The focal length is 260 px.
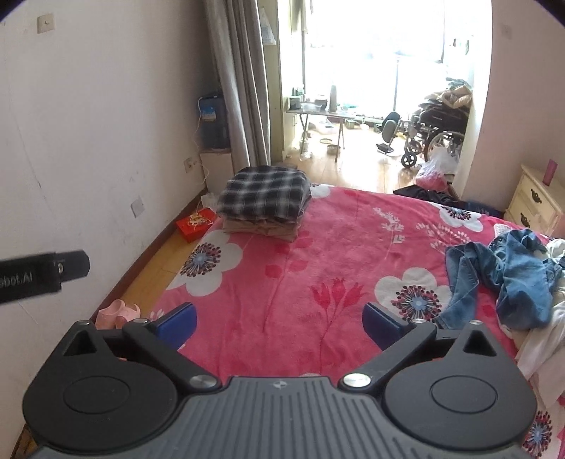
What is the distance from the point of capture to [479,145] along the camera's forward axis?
4.274 ft

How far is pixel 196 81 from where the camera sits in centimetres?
139.7

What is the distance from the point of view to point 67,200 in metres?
0.816

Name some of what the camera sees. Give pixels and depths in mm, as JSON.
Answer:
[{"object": "wheelchair", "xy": [438, 133], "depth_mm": 1743}, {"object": "plaid shirt", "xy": [263, 192], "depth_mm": 743}]

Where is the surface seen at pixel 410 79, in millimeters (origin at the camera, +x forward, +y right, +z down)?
(2440, 1575, -1950)

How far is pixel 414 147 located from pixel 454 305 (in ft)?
6.705

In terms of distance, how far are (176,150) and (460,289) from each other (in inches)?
61.41

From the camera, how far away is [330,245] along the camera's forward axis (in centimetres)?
72.3

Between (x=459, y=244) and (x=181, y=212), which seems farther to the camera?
(x=181, y=212)

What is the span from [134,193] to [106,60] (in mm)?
714

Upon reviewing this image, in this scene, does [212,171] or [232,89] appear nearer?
[232,89]

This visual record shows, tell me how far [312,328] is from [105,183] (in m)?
1.107

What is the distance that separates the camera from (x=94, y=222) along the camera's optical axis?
98.7cm

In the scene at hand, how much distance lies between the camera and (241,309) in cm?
57.4

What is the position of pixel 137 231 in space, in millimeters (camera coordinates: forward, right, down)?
(1278, -782, -52)

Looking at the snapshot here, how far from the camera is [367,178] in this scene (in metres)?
2.035

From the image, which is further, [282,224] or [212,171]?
[212,171]

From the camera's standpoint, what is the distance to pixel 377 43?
2.272 m
